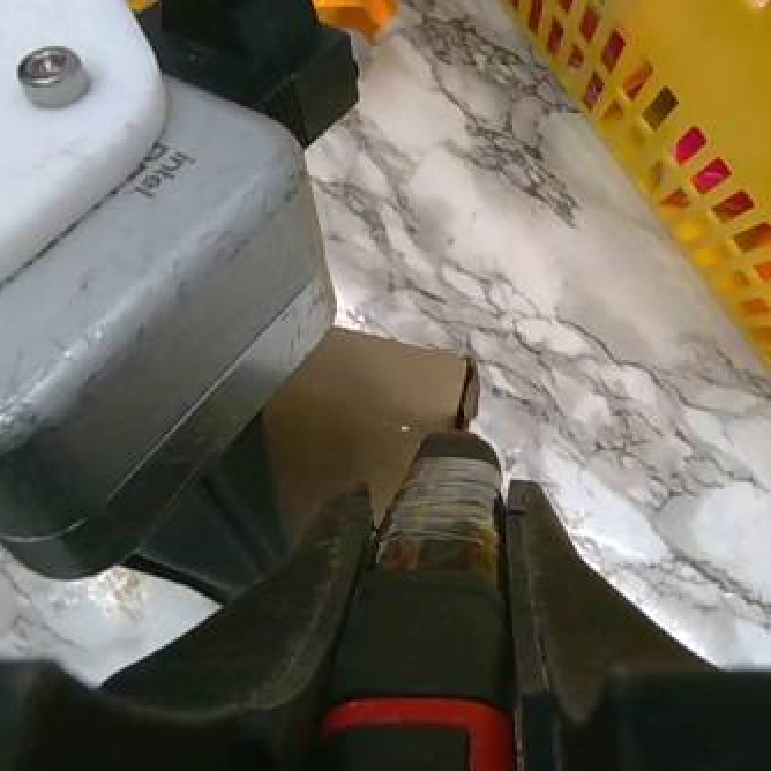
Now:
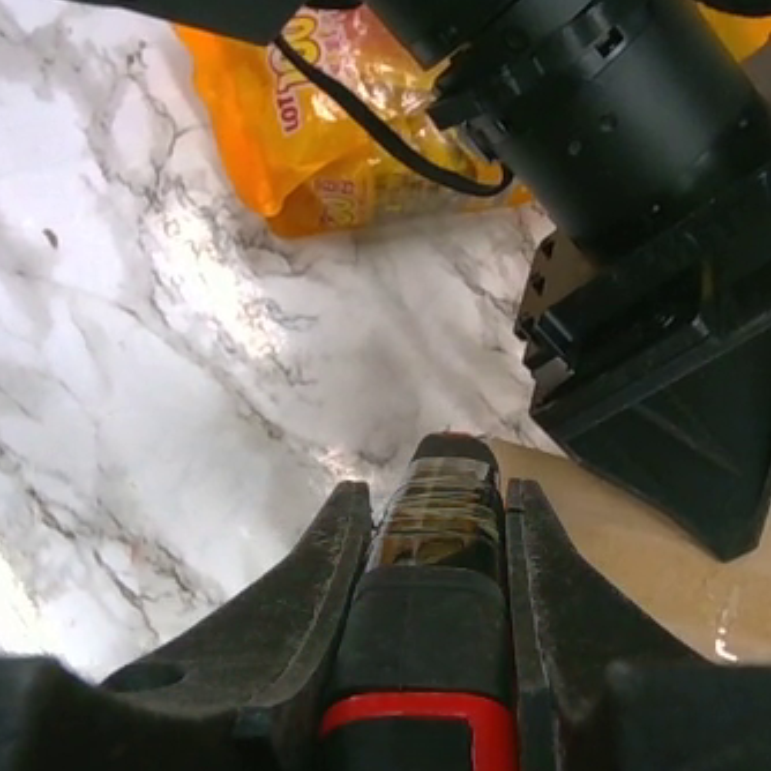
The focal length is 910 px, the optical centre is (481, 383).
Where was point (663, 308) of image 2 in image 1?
hidden
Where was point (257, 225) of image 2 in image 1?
hidden
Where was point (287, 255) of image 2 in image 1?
hidden
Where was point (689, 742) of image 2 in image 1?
on the gripper
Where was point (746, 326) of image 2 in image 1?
hidden
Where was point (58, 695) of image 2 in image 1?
on the gripper
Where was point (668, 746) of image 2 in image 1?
on the gripper
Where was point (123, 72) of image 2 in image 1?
out of view
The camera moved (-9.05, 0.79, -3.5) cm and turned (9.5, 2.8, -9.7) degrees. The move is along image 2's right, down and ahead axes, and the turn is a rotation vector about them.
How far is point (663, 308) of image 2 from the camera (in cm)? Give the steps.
Match in image 1: hidden, so can't triangulate
Depth ≈ 20.3 cm
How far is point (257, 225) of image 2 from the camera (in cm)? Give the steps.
Match in image 1: hidden, so can't triangulate
Depth ≈ 45.2 cm
